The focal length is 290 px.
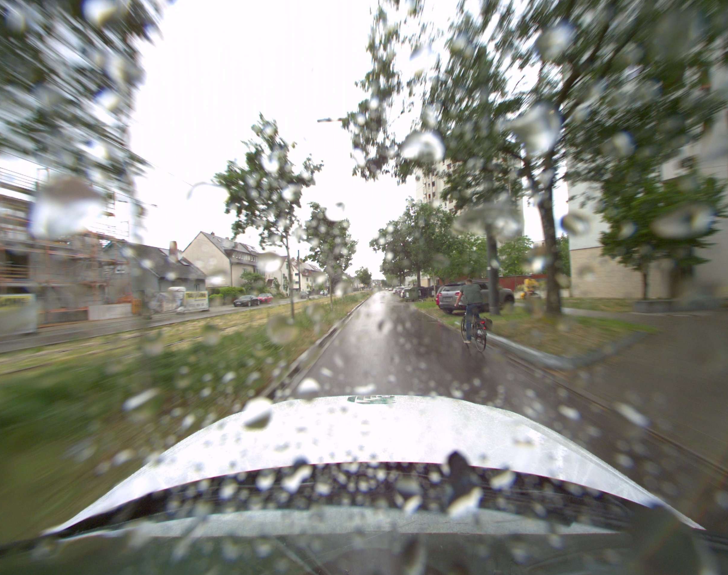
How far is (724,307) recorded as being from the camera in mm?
10127

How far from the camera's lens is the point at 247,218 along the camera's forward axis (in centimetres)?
839

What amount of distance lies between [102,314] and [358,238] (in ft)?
62.6

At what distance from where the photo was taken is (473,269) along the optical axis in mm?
34236

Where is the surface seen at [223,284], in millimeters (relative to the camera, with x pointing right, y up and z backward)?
(-23432, 556, -48501)

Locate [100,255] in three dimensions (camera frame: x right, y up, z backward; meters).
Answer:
(-23.89, 2.84, -26.60)

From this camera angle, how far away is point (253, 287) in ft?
162

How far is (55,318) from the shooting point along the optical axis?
22754 mm

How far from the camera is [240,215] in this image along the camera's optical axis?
8247 mm

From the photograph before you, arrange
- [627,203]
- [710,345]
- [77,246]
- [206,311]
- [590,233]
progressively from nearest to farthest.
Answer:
[710,345]
[627,203]
[590,233]
[77,246]
[206,311]

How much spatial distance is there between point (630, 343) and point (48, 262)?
3401 centimetres

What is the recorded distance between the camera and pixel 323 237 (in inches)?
639

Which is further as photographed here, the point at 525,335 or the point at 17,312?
the point at 17,312

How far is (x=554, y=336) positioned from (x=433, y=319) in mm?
7148

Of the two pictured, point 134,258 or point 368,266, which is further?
point 368,266

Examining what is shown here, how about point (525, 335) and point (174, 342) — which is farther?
point (174, 342)

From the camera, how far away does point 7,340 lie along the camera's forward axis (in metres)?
12.6

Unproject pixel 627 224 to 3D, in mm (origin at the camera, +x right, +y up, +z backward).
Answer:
(10061, 2379, -10960)

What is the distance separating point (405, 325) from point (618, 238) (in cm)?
973

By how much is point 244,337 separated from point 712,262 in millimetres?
19642

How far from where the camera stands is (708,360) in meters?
4.73

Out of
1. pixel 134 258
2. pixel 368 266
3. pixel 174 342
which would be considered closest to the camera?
pixel 174 342

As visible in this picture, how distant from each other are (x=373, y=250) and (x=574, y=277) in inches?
760
